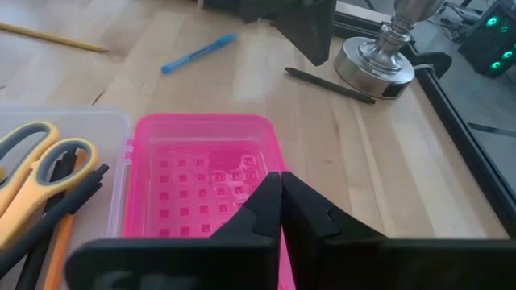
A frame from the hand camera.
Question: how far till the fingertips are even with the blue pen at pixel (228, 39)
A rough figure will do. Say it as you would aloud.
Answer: Three hundred fifty-four millimetres

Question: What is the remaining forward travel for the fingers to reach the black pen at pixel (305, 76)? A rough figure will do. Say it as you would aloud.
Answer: Three hundred eleven millimetres

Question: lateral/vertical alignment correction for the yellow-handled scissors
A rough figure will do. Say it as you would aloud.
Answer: One hundred seventy-nine millimetres left, forty-two millimetres down

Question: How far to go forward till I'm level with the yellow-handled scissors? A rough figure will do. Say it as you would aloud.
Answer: Sixty-nine millimetres

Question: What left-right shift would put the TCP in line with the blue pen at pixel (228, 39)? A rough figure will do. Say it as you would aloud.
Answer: Fifty-eight millimetres left

